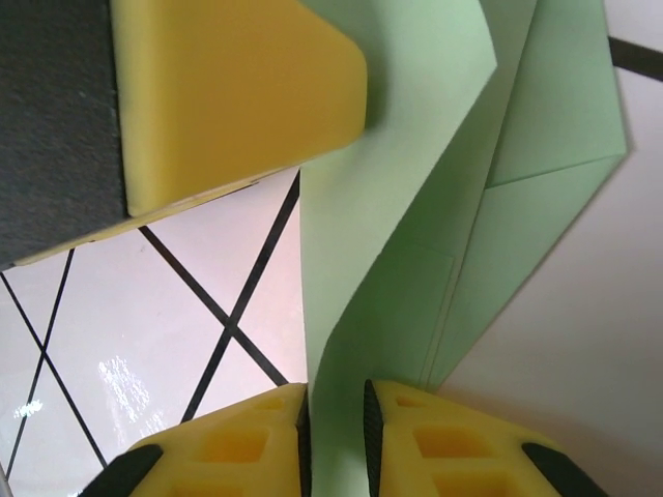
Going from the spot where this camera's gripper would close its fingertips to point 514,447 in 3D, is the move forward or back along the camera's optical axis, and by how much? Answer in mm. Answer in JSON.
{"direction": "back", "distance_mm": 31}

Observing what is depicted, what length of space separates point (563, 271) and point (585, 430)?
0.028 metres

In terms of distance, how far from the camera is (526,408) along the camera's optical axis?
7.8cm

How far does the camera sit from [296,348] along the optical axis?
10.9 cm

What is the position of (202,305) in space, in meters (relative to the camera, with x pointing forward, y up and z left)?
(0.131, -0.017, 0.041)

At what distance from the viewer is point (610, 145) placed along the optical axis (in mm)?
69

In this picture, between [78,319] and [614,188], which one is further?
[78,319]

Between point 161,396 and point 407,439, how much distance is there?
0.111 m

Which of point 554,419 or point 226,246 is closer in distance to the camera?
point 554,419

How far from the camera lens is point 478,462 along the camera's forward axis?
0.059 metres

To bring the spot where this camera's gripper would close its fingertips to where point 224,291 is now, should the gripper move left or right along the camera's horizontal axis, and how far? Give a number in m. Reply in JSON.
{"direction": "left", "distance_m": 0.035}

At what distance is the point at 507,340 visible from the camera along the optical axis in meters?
0.079

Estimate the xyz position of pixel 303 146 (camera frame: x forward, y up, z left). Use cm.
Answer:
(6.0, 1.6, 0.4)

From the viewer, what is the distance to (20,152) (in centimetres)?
4.6

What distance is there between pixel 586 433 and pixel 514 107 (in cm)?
6.1

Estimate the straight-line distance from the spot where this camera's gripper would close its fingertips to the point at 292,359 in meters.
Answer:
0.022

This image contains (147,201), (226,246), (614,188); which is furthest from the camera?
(226,246)

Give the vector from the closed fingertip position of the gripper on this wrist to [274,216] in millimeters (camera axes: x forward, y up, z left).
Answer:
(20, 44, 18)

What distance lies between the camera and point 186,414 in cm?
13.7

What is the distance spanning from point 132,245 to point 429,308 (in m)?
0.119

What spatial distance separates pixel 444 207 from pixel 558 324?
30mm

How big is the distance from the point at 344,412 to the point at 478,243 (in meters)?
0.047

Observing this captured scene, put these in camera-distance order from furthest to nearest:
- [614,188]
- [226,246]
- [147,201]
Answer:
[226,246]
[614,188]
[147,201]

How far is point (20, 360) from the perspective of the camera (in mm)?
222

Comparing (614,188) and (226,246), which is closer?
(614,188)

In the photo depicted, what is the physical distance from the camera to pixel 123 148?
0.046 m

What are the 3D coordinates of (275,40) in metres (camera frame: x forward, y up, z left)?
(0.054, 0.028, 0.007)
